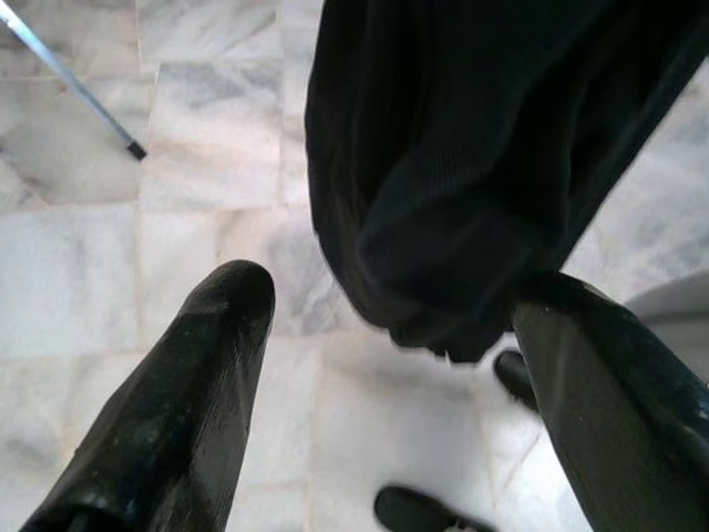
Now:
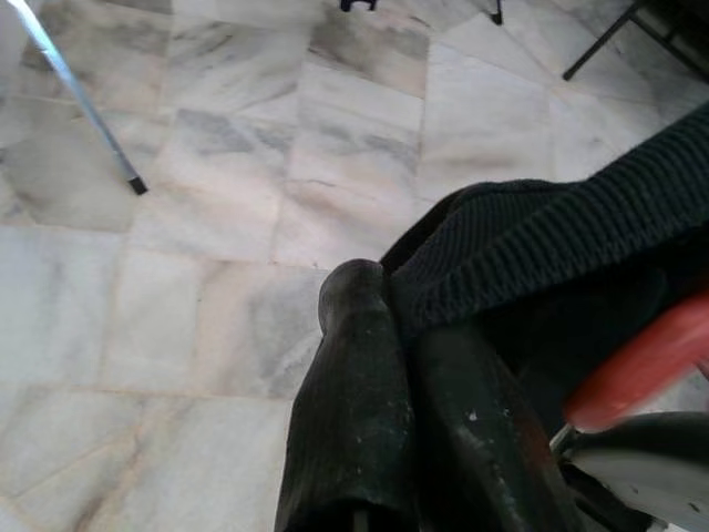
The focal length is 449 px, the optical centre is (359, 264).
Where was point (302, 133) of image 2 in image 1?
[290, 66]
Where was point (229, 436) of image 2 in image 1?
[272, 375]
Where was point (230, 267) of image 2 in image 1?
[243, 216]
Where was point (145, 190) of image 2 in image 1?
[144, 153]
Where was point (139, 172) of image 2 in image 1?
[134, 136]
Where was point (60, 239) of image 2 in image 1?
[75, 217]
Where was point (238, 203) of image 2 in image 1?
[238, 150]
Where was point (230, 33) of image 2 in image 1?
out of view
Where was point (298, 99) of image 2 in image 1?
[279, 29]
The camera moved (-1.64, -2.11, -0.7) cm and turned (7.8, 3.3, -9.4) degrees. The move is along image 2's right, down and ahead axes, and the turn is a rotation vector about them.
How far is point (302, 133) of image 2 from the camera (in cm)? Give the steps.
Match in image 1: (290, 66)
Lens distortion: small
With the camera's turn undone = (290, 66) rotated by (-7.8, -3.3, 9.4) degrees = (295, 124)
Disparity in y = 124 − 133 = -9 px, too small to triangulate
Depth ≈ 98.9 cm
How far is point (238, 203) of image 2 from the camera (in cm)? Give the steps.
Match in image 1: (238, 150)
Lens distortion: small
With the camera's turn undone = (238, 150) rotated by (-7.8, -3.3, 9.4) degrees = (229, 192)
Disparity in y = 192 − 203 = -11 px
Pixels from centre = 192 − 264 = -72 px
Depth = (focal length × move down − pixels from centre × move ahead) / disparity = (449 × (-2.11) − (-72) × (-0.7)) / (-11) = (-947.39 − 50.4) / (-11) = -997.79 / (-11) = 90.7 cm
